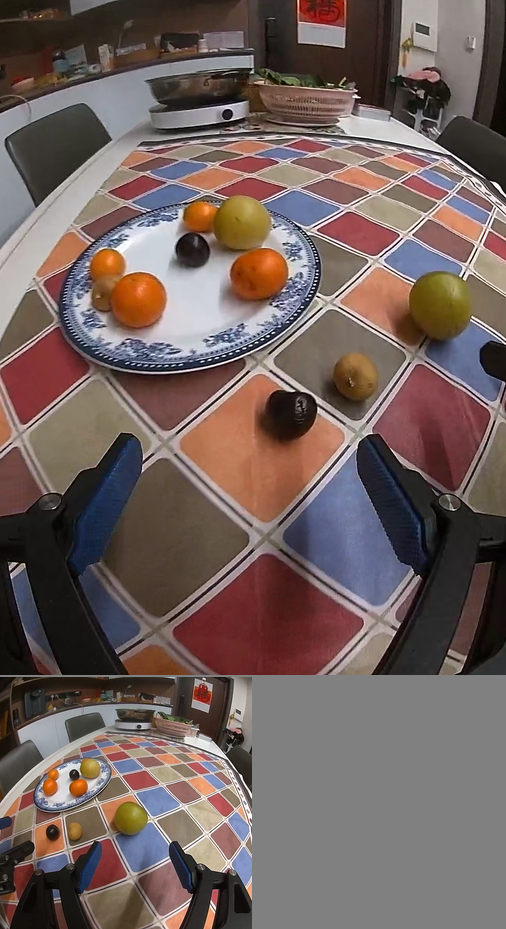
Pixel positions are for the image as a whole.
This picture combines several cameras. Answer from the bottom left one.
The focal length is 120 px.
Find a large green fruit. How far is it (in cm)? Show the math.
Pixel: (130, 818)
Opposite edges: (117, 808), (143, 828)
Span in the image = √((143 − 117)² + (828 − 808)²) = 33 px
Physical span ≈ 4.7 cm
Depth = focal length × physical span / span in the image = 120 × 4.7 / 33 = 17.1 cm
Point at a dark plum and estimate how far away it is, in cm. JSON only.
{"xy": [74, 774], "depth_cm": 25.9}
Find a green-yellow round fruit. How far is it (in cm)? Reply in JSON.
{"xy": [89, 768], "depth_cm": 24.7}
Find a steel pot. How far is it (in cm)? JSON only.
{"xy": [133, 718], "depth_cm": 56.6}
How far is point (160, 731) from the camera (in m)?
0.585
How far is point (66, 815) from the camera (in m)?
0.205
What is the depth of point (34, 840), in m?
0.164
